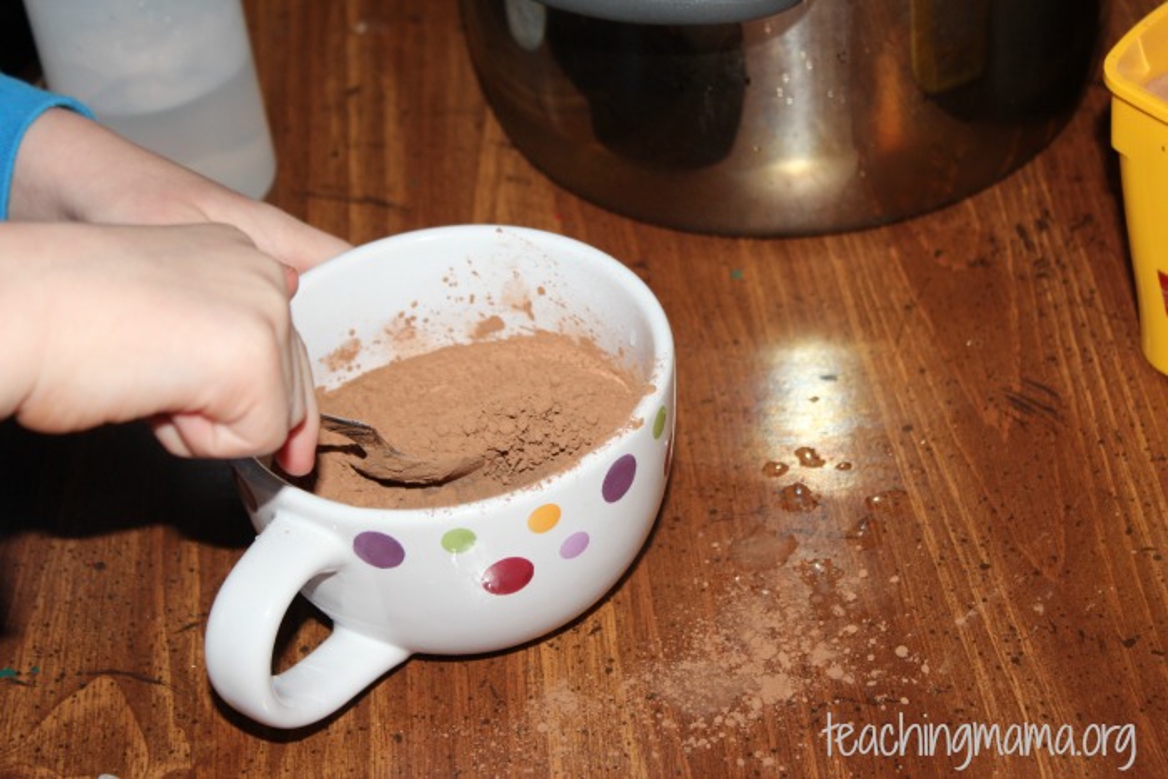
Judging by depth only, is the point at [750, 599] nearer to the viewer than the mug handle? no
What distance is the spoon from the camera at? A rough figure will do. 66cm
Find the difference in distance from the camera, the point at [1108, 221] versus the point at [379, 613]. A rough figure will do. 18cm
